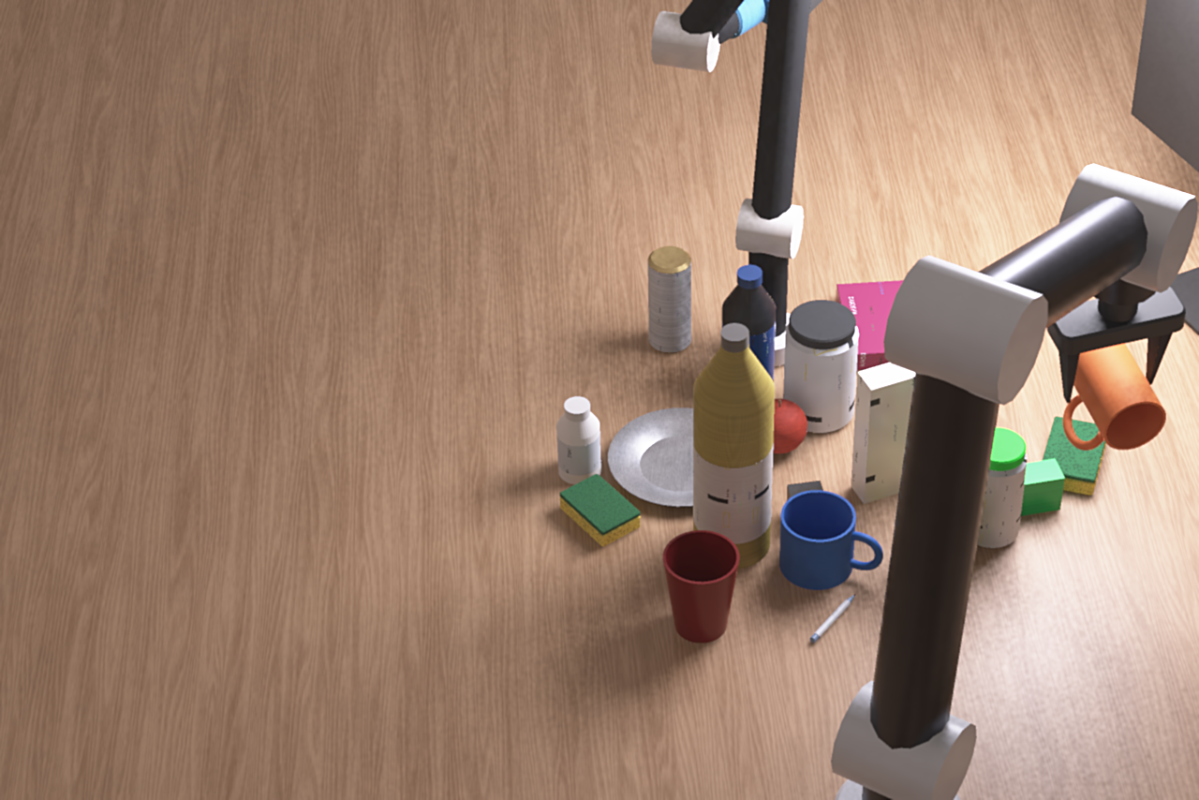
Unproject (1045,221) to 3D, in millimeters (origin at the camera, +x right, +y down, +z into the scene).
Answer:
(589, -236, 3328)

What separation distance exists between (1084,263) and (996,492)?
0.525 m

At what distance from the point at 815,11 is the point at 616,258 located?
0.657 m

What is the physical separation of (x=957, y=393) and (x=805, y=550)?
24.86 inches

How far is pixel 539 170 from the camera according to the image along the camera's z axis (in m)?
3.441

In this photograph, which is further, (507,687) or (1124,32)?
(1124,32)

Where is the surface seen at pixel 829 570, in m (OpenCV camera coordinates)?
(0.256, 0.190, 2.805)

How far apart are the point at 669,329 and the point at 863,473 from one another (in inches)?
13.66

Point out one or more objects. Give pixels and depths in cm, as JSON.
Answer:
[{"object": "bottle", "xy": [734, 447], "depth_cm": 272.9}, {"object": "mug", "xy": [1115, 401], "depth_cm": 263.9}]

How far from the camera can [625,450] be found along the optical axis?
299.0 centimetres

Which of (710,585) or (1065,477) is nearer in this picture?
(710,585)

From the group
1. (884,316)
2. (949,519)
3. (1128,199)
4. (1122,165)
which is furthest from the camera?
(1122,165)

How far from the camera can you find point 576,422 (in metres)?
2.913

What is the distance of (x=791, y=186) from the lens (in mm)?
2985

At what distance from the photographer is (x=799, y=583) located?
2.824m

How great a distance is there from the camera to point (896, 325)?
2.169 metres

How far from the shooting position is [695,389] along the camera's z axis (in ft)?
8.946

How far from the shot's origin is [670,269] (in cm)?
305.3
